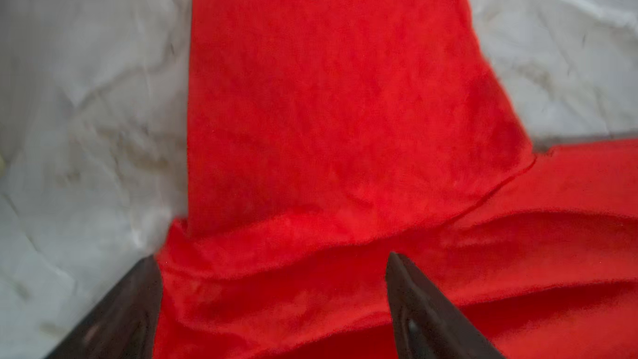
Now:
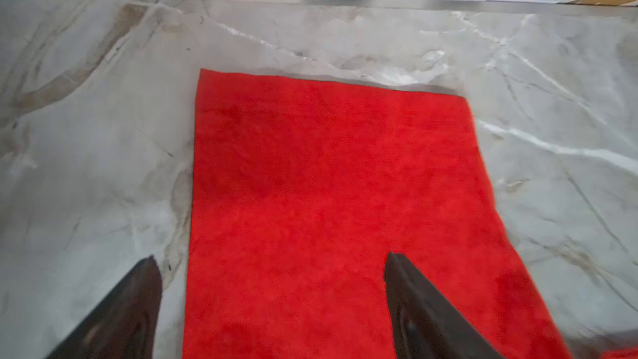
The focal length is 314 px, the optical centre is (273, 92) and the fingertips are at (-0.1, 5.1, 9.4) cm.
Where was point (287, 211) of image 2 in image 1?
[284, 14]
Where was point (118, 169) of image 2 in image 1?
out of view
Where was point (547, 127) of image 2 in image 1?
out of view
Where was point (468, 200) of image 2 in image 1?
[449, 20]
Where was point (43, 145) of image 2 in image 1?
out of view
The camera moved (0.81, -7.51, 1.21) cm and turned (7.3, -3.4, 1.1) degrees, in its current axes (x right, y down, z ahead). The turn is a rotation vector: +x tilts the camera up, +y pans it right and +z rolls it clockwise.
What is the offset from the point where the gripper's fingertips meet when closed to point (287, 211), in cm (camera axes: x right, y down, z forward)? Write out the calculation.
Match in image 1: (284, 14)
Lens distortion: small, but non-square pixels can throw off triangulation
Depth ~ 15.9 cm
Right of the camera ~ 0.7 cm
Down from the camera ~ 5.6 cm
Offset = (right, down, depth) - fingertips = (0.7, 5.6, 15.9) - (-0.1, 5.1, 9.4) = (0.8, 0.5, 6.5) cm
Would closing now pinch that exact spot? no
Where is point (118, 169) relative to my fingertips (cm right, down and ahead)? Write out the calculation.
Match in image 1: out of view, so can't triangulate
Depth ~ 15.5 cm
Right of the camera ~ -7.6 cm
Down from the camera ~ 3.5 cm
Offset = (right, down, depth) - fingertips = (-7.6, 3.5, 15.5) - (-0.1, 5.1, 9.4) = (-7.5, -1.6, 6.1) cm
Would closing now pinch that exact spot? no
